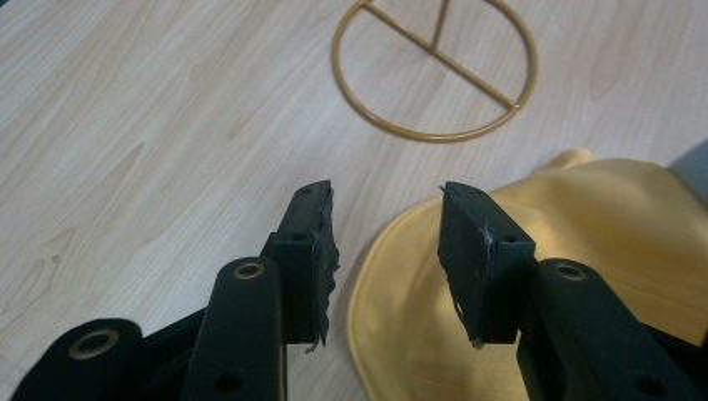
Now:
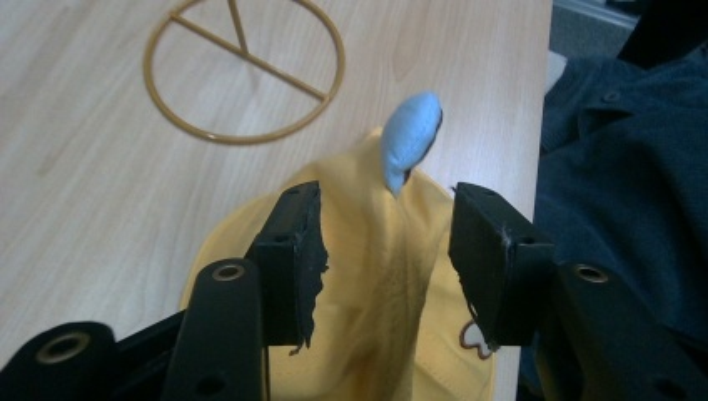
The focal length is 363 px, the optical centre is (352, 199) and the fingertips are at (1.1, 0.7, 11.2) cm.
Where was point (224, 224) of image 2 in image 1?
[399, 220]
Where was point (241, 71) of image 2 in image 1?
[425, 65]
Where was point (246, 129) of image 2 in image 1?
[426, 125]
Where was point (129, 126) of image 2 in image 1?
[312, 103]
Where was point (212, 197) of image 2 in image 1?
[385, 190]
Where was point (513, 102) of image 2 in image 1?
out of view
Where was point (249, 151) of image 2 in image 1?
[427, 148]
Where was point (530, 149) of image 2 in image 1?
out of view
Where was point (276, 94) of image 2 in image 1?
[460, 94]
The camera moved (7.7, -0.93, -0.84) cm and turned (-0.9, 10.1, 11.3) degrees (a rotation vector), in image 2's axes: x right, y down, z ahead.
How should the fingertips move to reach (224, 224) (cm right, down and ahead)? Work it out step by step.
Match in image 1: (399, 220)
Lens distortion: small
Without the rotation = (399, 220) rotated by (0.9, -10.1, -11.3) degrees = (338, 211)
Parallax in x = 338 − 224 = 114 px
Pixels from centre = 338 − 352 = -14 px
Depth = (focal length × move right − pixels from centre × move ahead) / parallax = (363 × 7.7 − (-14) × (-0.84)) / 114 = (2795.1 − 11.76) / 114 = 2783.34 / 114 = 24.4 cm
Right of the camera = (x − centre x) × depth / focal length = (224 − 352) × 24.4 / 363 = -8.6 cm
Down from the camera = (y − centre y) × depth / focal length = (224 − 199) × 24.4 / 363 = 1.7 cm
Offset = (right, down, depth) − fingertips = (-8.6, 1.7, 24.4) − (1.1, 0.7, 11.2) = (-9.7, 1.0, 13.2) cm
Between the fingers? no
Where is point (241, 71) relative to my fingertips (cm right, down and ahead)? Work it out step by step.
Match in image 1: (425, 65)
Lens distortion: small
Without the rotation = (425, 65) rotated by (0.9, -10.1, -11.3) degrees = (333, 55)
Parallax in x = 333 − 241 = 92 px
Pixels from centre = 333 − 352 = -19 px
Depth = (focal length × move right − pixels from centre × move ahead) / parallax = (363 × 7.7 − (-19) × (-0.84)) / 92 = (2795.1 − 15.96) / 92 = 2779.14 / 92 = 30.2 cm
Right of the camera ≈ -9.3 cm
Down from the camera ≈ -10.8 cm
Offset = (right, down, depth) − fingertips = (-9.3, -10.8, 30.2) − (1.1, 0.7, 11.2) = (-10.4, -11.5, 19.0) cm
Between the fingers? no
